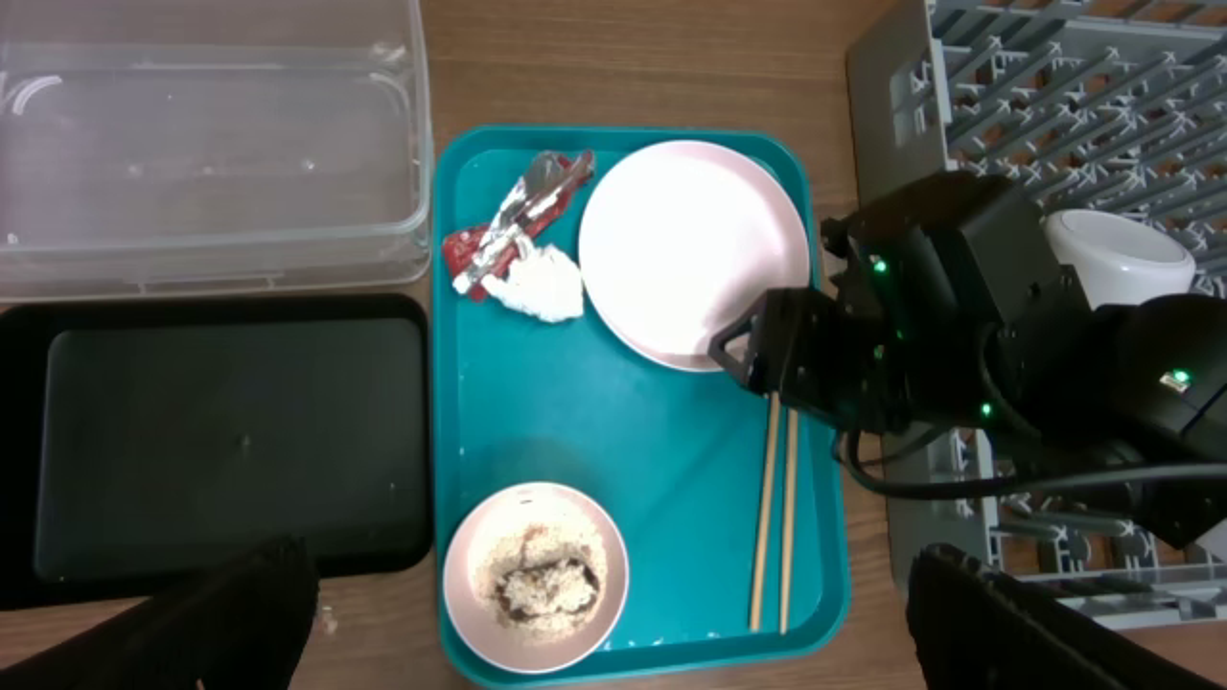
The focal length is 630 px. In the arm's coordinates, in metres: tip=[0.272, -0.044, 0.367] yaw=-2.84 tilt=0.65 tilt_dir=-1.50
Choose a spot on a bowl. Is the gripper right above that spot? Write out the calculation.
Bowl: at (530, 505)
Where the gripper would land: (525, 483)
Gap right in the picture ~ 0.004 m
Gap up in the picture ~ -0.016 m
Picture right, in the arm's axes = (cos(yaw), sin(yaw)) = (cos(-2.84), sin(-2.84)) = (-0.955, -0.297)
Picture up, in the arm's axes = (-sin(yaw), cos(yaw)) = (0.297, -0.955)
Move = gap right * picture right + gap up * picture up = 0.004 * (-0.955, -0.297) + (-0.016) * (0.297, -0.955) = (-0.009, 0.014) m
New position = tip + move = (0.272, -0.044) + (-0.009, 0.014) = (0.263, -0.030) m
Length of the move = sqrt((-0.009)**2 + 0.014**2) = 0.017 m
Lined up (within 0.02 m)? 0.017 < 0.02, so yes
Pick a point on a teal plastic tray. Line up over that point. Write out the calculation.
Teal plastic tray: at (560, 411)
Where the gripper would land: (525, 483)
Gap right in the picture ~ 0.026 m
Gap up in the picture ~ 0.052 m
Picture right, in the arm's axes = (cos(yaw), sin(yaw)) = (cos(-2.84), sin(-2.84)) = (-0.955, -0.297)
Picture up, in the arm's axes = (-sin(yaw), cos(yaw)) = (0.297, -0.955)
Move = gap right * picture right + gap up * picture up = 0.026 * (-0.955, -0.297) + 0.052 * (0.297, -0.955) = (-0.009, -0.057) m
New position = tip + move = (0.272, -0.044) + (-0.009, -0.057) = (0.263, -0.101) m
Length of the move = sqrt((-0.009)**2 + (-0.057)**2) = 0.058 m
Lined up before moving (within 0.02 m)? 0.058 >= 0.02, so no
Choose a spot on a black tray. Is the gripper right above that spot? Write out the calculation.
Black tray: at (215, 422)
Where the gripper would land: (525, 483)
Gap right in the picture ~ -0.215 m
Gap up in the picture ~ 0.036 m
Picture right, in the arm's axes = (cos(yaw), sin(yaw)) = (cos(-2.84), sin(-2.84)) = (-0.955, -0.297)
Picture up, in the arm's axes = (-sin(yaw), cos(yaw)) = (0.297, -0.955)
Move = gap right * picture right + gap up * picture up = -0.215 * (-0.955, -0.297) + 0.036 * (0.297, -0.955) = (0.216, 0.029) m
New position = tip + move = (0.272, -0.044) + (0.216, 0.029) = (0.488, -0.015) m
Length of the move = sqrt(0.216**2 + 0.029**2) = 0.218 m
Lined up (within 0.02 m)? 0.218 >= 0.02, so no
